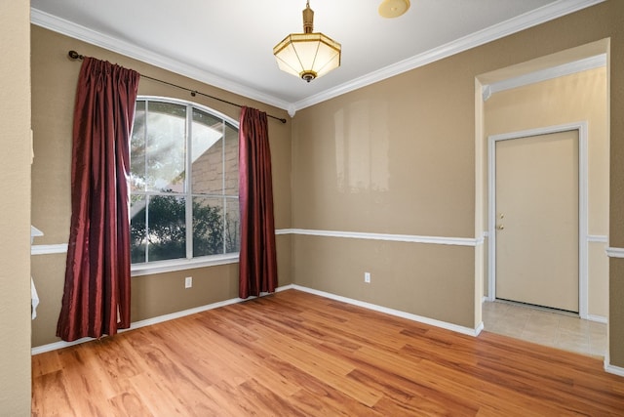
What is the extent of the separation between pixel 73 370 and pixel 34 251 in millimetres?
998

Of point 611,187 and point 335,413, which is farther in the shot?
point 611,187

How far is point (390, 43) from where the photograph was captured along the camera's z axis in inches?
111

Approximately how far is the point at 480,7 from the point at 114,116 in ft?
10.7

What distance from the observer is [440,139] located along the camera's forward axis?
118 inches

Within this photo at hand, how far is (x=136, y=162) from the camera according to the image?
3.04 metres

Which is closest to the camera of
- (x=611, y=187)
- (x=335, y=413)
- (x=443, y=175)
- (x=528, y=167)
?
(x=335, y=413)

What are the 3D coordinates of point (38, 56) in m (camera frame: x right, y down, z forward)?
(-2.24, -1.25, 2.40)

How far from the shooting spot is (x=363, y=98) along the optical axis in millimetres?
3607

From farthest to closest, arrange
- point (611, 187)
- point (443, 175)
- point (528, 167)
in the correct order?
1. point (528, 167)
2. point (443, 175)
3. point (611, 187)

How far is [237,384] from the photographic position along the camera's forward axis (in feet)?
6.62

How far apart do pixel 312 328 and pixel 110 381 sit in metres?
1.67

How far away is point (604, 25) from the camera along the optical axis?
2164 mm

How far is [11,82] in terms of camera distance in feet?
2.01

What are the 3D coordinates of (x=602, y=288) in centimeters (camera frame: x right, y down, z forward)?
(311, 86, 313)

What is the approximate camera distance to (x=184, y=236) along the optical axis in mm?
3402

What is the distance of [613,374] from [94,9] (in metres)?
4.82

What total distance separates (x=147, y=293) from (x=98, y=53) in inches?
92.6

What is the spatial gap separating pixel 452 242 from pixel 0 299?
10.1 feet

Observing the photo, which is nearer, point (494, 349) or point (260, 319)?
point (494, 349)

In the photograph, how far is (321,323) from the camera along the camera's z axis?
3.06 meters

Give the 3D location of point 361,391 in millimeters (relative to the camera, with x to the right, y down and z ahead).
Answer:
(326, 1206, 1933)
